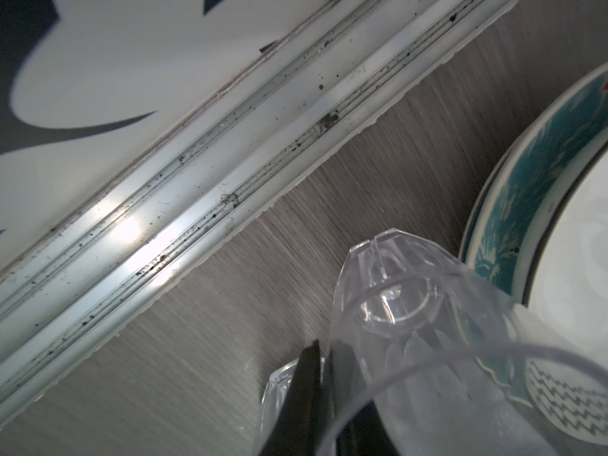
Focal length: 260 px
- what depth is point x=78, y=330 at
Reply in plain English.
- Looks like 6.9 in.
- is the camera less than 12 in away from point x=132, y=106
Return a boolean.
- True
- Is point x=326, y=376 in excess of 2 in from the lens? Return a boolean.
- True
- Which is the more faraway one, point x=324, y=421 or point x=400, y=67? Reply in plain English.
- Point x=400, y=67 lies farther out.
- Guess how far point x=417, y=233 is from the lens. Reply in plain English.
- The camera is 6.3 in from point x=417, y=233.
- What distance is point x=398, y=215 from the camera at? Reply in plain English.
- About 6.1 in.
